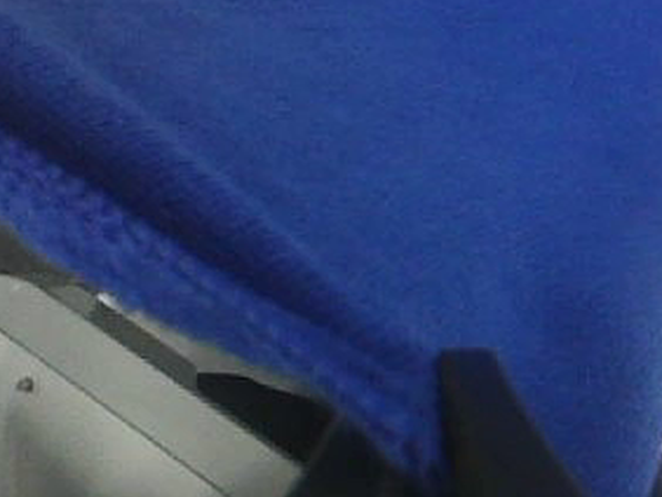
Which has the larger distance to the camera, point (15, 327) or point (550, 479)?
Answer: Point (15, 327).
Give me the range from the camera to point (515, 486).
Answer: 9.1 cm.
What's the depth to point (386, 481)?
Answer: 9.3 cm.
